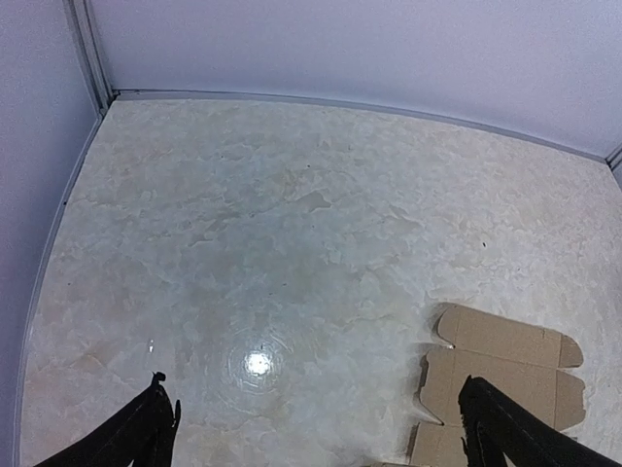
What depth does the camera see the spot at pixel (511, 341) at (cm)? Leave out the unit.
37
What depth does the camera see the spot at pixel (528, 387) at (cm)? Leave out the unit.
34
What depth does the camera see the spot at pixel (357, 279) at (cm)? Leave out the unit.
38
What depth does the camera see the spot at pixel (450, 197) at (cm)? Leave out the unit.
47
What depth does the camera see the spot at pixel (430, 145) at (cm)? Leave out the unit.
52
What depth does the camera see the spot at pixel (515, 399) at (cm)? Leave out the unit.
33
